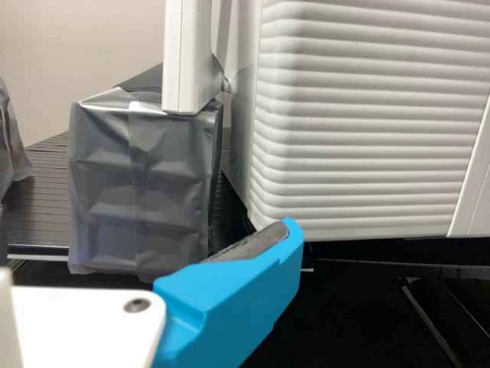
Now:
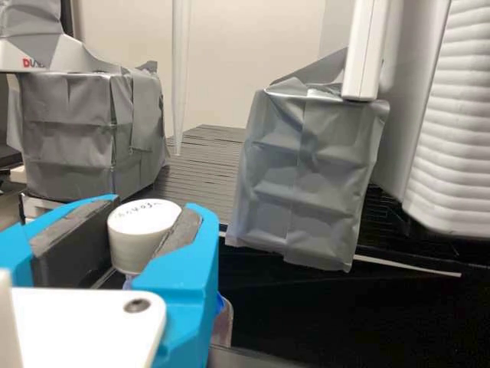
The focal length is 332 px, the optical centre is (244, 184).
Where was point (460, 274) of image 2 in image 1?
[313, 269]
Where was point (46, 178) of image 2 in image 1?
out of view
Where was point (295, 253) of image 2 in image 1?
[147, 273]
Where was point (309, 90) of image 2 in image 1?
[132, 103]
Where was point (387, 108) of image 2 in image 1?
[212, 121]
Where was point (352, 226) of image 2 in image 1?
[200, 240]
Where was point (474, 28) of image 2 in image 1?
[277, 40]
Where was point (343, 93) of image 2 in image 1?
[162, 108]
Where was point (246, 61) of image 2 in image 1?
[134, 51]
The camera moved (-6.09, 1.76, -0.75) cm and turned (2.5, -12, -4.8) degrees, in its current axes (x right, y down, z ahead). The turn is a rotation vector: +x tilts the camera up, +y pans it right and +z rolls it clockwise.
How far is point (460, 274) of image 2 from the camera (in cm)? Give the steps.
Match in image 1: (313, 269)
Lens distortion: small
Without the rotation = (313, 269) rotated by (-2.5, 12, 4.8) degrees = (383, 300)
Shift in x = 383 - 460 = -77 px
Pixels from centre = 383 - 244 = 139 px
Depth = (focal length · move right - pixels from centre · move ahead) / shift = (332 · (-6.09) - 139 · (-0.75)) / (-77) = (-2021.88 - (-104.25)) / (-77) = -1917.63 / (-77) = 24.9 cm
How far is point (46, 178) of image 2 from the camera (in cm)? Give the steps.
Match in image 1: out of view, so can't triangulate
Estimated depth ≈ 30.4 cm
